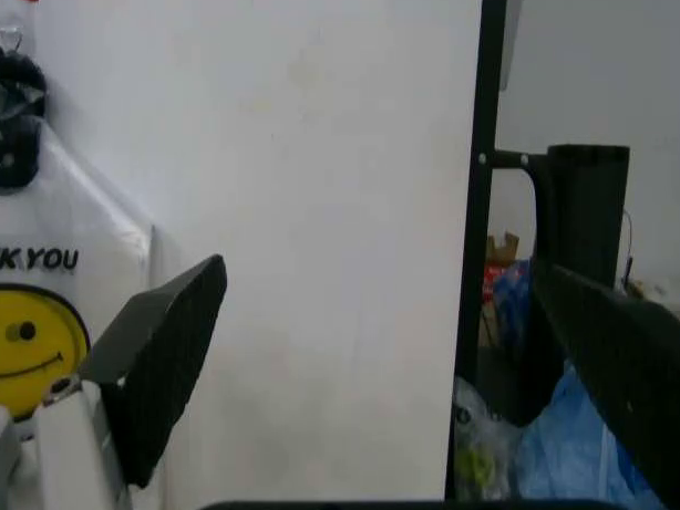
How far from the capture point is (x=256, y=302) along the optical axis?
0.431m

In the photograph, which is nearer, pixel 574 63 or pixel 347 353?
pixel 347 353

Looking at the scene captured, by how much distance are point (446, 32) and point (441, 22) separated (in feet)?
0.033

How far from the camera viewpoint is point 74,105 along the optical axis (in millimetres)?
401

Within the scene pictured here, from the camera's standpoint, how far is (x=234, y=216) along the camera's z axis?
1.371ft

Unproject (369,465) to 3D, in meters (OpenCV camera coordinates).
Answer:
(0.038, 0.204, 0.459)

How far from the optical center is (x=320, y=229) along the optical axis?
0.421 metres

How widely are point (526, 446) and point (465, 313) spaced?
0.314 meters

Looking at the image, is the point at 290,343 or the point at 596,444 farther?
the point at 596,444

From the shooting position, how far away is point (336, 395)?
44.6 centimetres

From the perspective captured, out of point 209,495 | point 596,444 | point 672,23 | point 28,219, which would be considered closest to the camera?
point 28,219

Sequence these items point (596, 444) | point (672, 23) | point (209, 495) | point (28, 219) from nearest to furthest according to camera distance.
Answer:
1. point (28, 219)
2. point (209, 495)
3. point (596, 444)
4. point (672, 23)

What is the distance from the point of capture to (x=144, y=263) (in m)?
0.399

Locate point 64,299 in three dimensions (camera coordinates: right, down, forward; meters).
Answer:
(-0.314, 0.038, 0.402)

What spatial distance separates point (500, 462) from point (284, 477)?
0.424 meters

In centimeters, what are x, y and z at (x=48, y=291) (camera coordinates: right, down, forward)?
(-32.9, 3.1, 39.7)

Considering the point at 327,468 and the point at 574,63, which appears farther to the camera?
the point at 574,63

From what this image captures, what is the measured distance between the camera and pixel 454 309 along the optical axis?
17.15 inches

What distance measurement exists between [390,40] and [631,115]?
202.5 cm

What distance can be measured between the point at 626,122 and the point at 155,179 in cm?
220.8

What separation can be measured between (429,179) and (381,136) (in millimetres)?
67

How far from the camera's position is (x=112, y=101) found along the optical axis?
40.1 centimetres

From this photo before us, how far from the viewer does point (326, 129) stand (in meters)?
0.407
